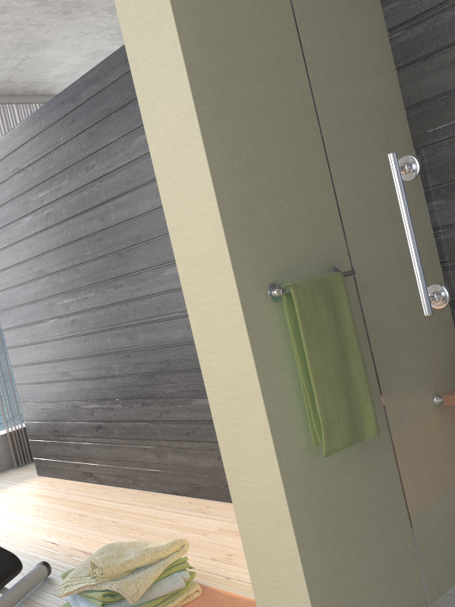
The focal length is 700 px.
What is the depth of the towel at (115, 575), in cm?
237.5
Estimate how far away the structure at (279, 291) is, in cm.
177.3
